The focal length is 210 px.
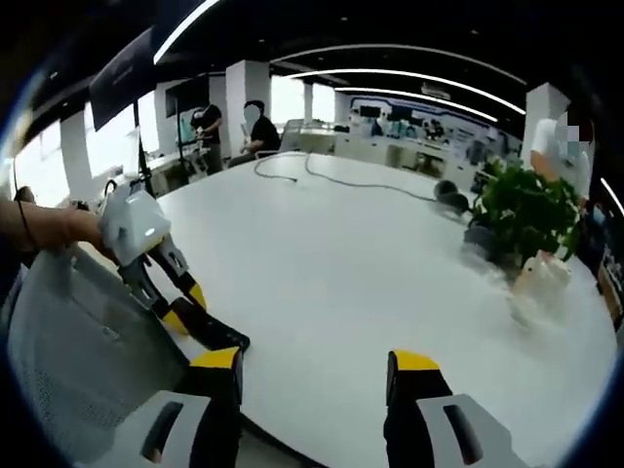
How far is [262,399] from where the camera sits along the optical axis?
182 mm

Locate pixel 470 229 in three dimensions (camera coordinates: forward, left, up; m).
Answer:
(0.361, -0.354, 0.048)

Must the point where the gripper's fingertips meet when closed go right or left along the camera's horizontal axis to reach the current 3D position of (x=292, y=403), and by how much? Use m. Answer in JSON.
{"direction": "left", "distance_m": 0.034}

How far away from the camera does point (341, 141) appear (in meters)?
2.537

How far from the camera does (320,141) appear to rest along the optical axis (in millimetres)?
2792

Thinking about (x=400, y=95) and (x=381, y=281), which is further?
(x=400, y=95)

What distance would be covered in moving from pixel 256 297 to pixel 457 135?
4.974 meters

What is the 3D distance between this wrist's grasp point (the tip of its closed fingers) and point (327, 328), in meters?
0.146

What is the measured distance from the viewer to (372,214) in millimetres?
530

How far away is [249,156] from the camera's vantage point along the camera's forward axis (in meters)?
2.018

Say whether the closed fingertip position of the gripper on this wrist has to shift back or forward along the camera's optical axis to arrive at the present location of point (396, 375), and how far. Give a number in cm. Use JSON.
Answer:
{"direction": "back", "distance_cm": 4.8}

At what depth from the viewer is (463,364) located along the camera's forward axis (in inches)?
7.74

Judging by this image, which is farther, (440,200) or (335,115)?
(335,115)

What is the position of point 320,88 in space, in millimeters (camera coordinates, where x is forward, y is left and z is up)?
(4004, -197, 4122)

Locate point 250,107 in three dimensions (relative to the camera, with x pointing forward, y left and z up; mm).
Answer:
(1956, 751, 1727)

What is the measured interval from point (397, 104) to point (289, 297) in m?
5.226

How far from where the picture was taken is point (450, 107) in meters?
2.966

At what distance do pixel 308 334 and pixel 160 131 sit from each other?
3856 mm

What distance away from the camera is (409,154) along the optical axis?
10.178 feet

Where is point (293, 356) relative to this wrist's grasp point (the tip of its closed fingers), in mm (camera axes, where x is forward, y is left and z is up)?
(103, 34, -75)

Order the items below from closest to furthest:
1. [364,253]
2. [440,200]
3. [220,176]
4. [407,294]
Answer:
[407,294] → [364,253] → [440,200] → [220,176]

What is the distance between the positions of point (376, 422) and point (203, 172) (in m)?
2.521

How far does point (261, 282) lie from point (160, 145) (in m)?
3.658

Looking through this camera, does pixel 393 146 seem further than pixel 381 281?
Yes

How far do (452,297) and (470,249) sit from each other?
0.550 ft

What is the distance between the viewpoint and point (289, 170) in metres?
0.888

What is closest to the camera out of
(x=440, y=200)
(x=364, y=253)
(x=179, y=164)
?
(x=364, y=253)
